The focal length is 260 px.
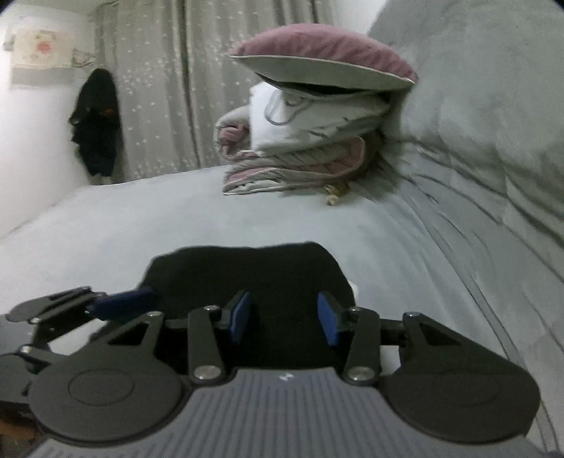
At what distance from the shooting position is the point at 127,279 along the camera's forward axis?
37.1 centimetres

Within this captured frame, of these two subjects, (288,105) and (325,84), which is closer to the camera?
(325,84)

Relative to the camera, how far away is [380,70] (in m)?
0.411

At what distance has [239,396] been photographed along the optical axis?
1.87 inches

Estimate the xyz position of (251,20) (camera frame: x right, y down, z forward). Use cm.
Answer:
(-28.9, -181.6, 167.8)

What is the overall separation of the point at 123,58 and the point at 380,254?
285.1cm

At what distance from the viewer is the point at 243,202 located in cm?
67.0

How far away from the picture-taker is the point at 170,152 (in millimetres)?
2196

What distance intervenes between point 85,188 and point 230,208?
5.039 ft

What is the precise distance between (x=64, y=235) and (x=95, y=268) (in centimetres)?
42.6

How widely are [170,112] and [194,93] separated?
28.2 cm

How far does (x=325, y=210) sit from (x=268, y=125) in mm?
263

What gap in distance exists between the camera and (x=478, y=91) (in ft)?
0.680

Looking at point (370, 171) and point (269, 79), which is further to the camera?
point (370, 171)

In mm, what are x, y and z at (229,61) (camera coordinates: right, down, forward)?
(-478, -1461, 1853)

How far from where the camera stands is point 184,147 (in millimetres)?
2179

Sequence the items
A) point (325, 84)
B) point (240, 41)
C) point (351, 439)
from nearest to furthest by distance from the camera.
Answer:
point (351, 439) → point (325, 84) → point (240, 41)

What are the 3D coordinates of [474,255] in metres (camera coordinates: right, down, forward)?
(0.205, 0.025, 0.229)

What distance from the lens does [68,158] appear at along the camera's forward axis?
5.864ft

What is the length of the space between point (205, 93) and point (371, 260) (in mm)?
2222

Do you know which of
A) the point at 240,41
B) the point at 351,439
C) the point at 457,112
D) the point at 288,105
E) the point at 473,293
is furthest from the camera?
the point at 240,41

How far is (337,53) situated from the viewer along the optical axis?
0.412 m

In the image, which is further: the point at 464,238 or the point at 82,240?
the point at 82,240
